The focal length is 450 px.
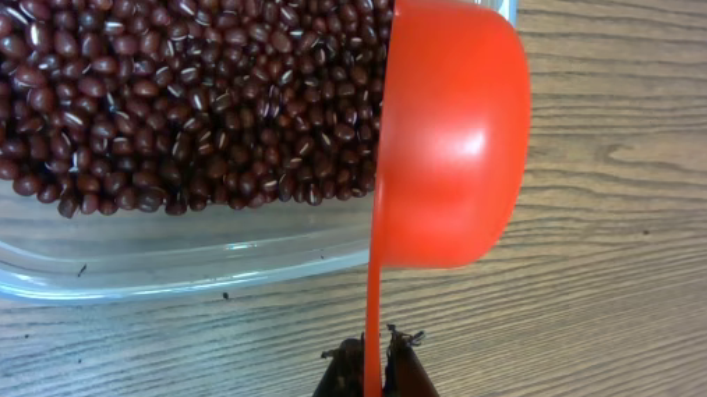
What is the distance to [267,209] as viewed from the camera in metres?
0.203

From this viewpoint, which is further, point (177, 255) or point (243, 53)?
point (177, 255)

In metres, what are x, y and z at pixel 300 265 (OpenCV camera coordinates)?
(-0.016, 0.021, 0.142)

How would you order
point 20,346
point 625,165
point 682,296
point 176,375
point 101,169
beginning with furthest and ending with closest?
1. point 682,296
2. point 625,165
3. point 176,375
4. point 20,346
5. point 101,169

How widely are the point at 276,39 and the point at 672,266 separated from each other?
0.326 metres

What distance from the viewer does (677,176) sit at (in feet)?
0.949

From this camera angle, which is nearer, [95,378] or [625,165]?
[95,378]

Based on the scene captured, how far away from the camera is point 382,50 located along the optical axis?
16.2 cm

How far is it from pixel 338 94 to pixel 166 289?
0.085 metres

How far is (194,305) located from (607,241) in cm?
25.0

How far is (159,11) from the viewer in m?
0.142

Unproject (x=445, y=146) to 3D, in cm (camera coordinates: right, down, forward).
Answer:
(1.9, -1.1, 9.2)

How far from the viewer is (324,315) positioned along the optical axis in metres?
0.229

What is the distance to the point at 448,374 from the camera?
270 millimetres

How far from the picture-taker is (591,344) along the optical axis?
12.20 inches

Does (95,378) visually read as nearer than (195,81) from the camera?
No

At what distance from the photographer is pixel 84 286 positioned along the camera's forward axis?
11.7 cm

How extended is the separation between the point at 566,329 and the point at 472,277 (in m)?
0.097

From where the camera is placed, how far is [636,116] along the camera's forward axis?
0.261 metres

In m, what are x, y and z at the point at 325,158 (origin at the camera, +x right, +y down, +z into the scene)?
(-0.009, -0.014, 0.159)

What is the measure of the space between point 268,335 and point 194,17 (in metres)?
0.145

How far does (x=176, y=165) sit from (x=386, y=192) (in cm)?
8.5

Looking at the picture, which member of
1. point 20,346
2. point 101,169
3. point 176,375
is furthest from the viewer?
point 176,375
